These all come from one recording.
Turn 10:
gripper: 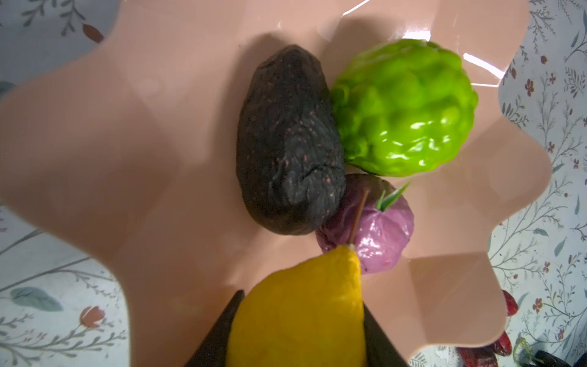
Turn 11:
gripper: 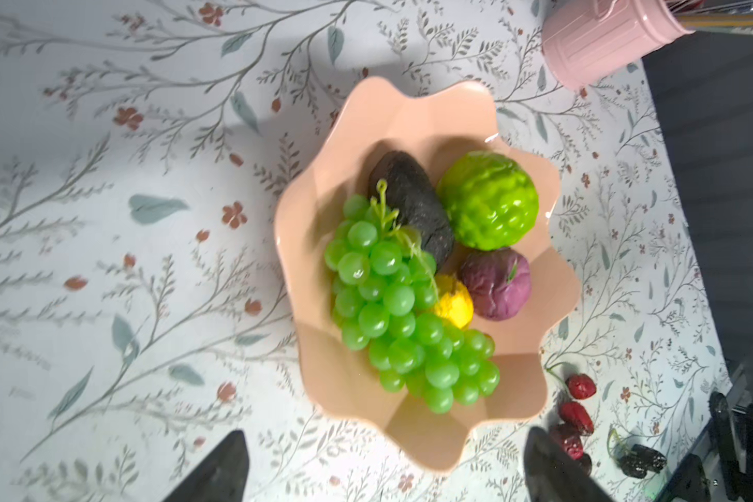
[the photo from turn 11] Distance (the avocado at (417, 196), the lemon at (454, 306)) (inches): 3
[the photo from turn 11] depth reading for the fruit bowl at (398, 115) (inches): 10
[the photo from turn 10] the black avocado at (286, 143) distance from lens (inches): 3
